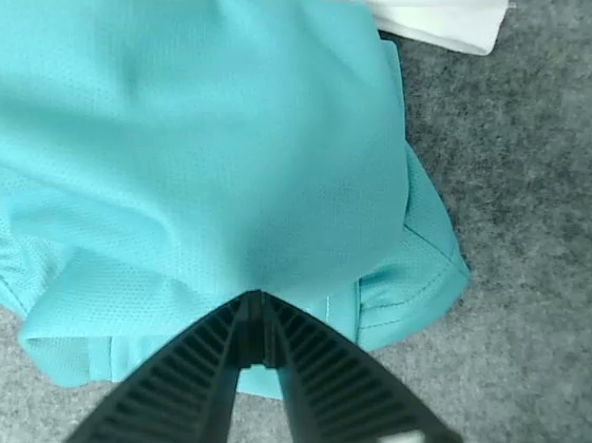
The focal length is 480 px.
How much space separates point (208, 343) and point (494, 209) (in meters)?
0.118

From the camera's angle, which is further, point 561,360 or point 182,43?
point 561,360

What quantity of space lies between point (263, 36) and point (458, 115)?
7.7 centimetres

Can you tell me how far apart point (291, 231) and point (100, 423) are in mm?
69

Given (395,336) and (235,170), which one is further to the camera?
(395,336)

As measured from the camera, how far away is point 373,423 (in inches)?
3.25

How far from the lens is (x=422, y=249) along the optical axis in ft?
0.539

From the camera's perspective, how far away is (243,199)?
0.126 meters

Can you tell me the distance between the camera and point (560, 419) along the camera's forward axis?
0.182 meters

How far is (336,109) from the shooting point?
0.450 feet

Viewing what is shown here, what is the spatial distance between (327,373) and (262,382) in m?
0.080

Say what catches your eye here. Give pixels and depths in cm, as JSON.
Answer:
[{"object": "teal shirt", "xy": [195, 159], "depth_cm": 12.3}, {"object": "white shirt", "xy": [417, 8], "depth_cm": 15.6}]

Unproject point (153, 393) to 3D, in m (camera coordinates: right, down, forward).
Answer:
(-0.027, 0.033, 0.089)

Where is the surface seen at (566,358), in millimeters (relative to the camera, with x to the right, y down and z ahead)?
(100, 51, 179)

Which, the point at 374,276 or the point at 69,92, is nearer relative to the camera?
the point at 69,92

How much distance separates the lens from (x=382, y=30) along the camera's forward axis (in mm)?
167

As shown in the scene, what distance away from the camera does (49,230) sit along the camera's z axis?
0.471 feet

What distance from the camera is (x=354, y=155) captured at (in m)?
0.140
